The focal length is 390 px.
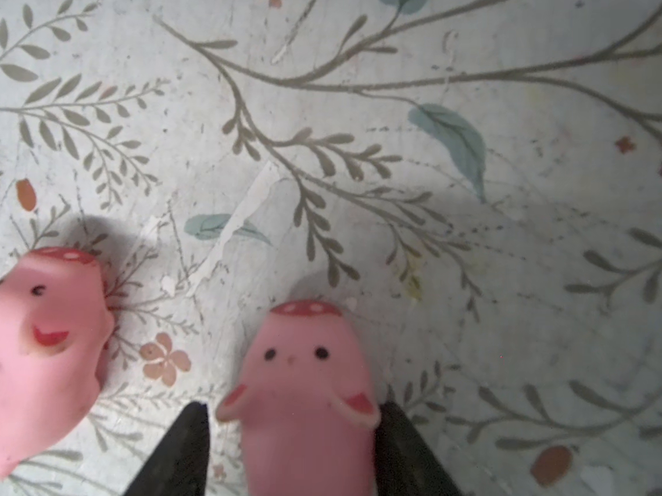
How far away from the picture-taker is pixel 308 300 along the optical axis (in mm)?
104

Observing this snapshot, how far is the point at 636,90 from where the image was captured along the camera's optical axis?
9.8 cm

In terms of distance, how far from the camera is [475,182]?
0.10 metres

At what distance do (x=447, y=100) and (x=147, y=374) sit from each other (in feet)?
0.35

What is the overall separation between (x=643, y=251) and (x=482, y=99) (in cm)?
5.0

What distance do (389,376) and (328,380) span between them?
27 mm

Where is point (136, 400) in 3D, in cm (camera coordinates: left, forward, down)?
(5.6, 11.2, 4.0)

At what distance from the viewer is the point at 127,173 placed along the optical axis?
0.11 meters

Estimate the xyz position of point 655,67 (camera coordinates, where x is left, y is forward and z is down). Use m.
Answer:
(-0.077, 0.097, -0.041)

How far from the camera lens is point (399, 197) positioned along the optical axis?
10.3cm

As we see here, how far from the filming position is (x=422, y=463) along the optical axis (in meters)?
0.08

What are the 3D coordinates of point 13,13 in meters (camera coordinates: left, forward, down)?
(0.097, 0.103, -0.067)

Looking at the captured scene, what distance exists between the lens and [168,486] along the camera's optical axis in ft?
0.23

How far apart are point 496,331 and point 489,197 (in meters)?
0.03

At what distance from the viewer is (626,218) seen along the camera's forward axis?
101 millimetres

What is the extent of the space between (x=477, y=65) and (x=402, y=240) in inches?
1.80

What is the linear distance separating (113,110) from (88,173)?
0.02 m

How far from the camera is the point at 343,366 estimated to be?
0.09 m
